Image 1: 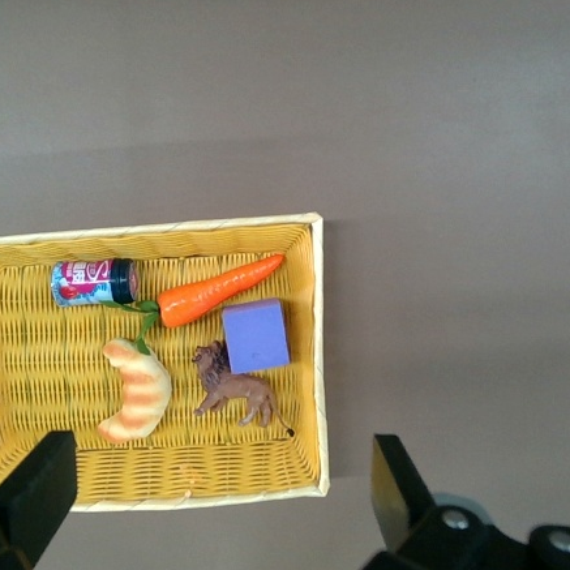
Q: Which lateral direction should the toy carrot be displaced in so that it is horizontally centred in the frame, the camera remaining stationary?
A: right
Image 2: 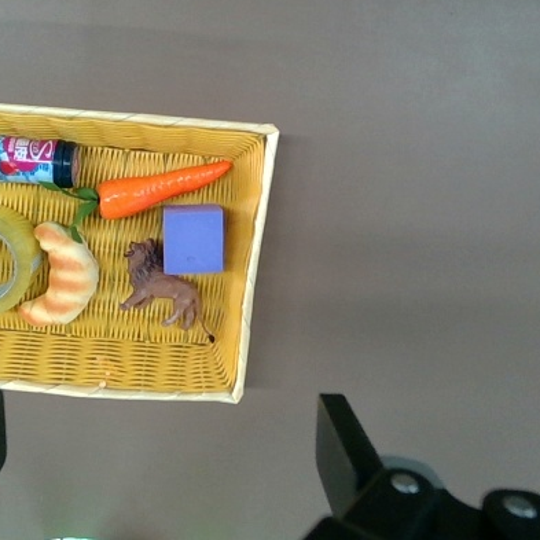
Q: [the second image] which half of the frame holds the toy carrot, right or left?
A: left
